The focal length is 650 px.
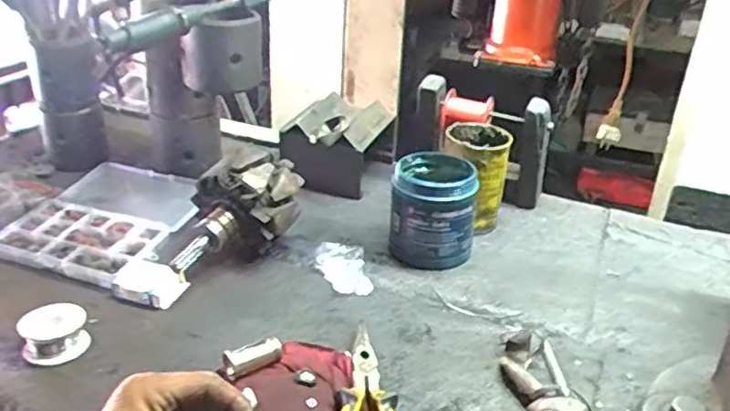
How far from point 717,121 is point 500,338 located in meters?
0.614

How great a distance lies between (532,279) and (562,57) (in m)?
0.553

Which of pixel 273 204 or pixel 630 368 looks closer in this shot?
pixel 630 368

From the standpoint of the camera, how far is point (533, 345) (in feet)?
1.918

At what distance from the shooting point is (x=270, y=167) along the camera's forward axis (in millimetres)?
696

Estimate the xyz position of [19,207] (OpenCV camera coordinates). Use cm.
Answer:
(-40.7, 0.3, 76.3)

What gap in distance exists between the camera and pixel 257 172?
687mm

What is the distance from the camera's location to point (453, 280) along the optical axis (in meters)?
0.694

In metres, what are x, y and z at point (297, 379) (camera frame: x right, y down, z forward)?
(-0.055, 0.142, 0.527)

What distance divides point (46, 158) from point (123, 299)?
0.326 meters

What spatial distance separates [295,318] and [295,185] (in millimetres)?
148

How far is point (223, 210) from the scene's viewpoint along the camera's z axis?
0.684m

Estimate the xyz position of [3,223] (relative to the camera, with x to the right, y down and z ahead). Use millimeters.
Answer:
(-411, 20, 736)

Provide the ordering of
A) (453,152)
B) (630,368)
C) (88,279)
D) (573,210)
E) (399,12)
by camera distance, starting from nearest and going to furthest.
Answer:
(630,368) < (88,279) < (453,152) < (573,210) < (399,12)

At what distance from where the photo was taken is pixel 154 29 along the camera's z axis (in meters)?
0.646

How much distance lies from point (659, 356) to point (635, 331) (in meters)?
0.037

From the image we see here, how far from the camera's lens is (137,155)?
0.866 metres

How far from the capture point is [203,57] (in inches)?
27.63

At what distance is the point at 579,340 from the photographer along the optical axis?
0.618 m

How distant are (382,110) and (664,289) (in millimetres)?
416

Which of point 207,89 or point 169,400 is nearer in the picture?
point 169,400

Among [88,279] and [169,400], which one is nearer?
[169,400]

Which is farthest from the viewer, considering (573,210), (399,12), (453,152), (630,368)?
(399,12)
